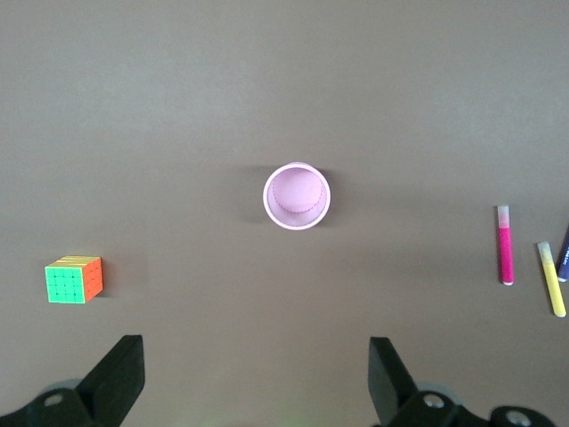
Operator: What distance separates the spot at pixel (x=440, y=219) from the camera, in cm? Number only.
Robot: 60.8
Operator: What's the distance to the spot at pixel (x=386, y=169) from the camera position, in cm? Number only.
Robot: 59.7
Operator: What's the z-distance of the spot at pixel (x=465, y=398) from the camera, in cm? Number only.
Robot: 66.3
Operator: Check whether the distance from the camera to the spot at pixel (x=393, y=88) is below 20 cm.
Robot: nope
Operator: Range to the spot at pixel (x=274, y=156), in cm? Number only.
Robot: 60.0
Operator: How far does the camera sit from the spot at pixel (x=330, y=420), in cm? Number only.
Robot: 68.1
Operator: is the spot at pixel (x=497, y=225) closer than 100 cm to the camera
Robot: yep
Operator: Between the spot at pixel (x=330, y=420) and the spot at pixel (x=440, y=219), what's the distance, in cm? Number only.
Robot: 40.4
